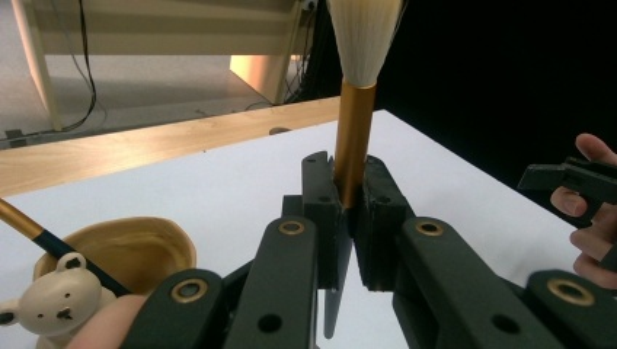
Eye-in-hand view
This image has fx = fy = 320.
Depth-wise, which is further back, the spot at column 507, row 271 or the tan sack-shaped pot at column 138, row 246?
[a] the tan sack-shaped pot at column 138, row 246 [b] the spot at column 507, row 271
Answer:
[b] the spot at column 507, row 271
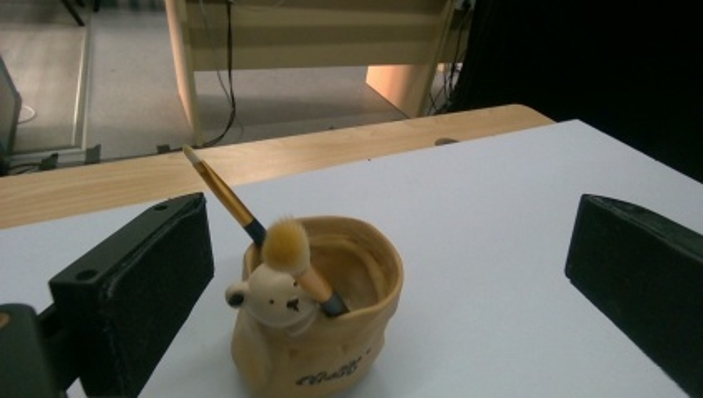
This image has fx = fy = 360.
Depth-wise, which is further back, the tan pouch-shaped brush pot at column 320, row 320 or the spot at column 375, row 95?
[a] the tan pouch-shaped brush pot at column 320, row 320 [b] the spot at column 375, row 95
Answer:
[b] the spot at column 375, row 95
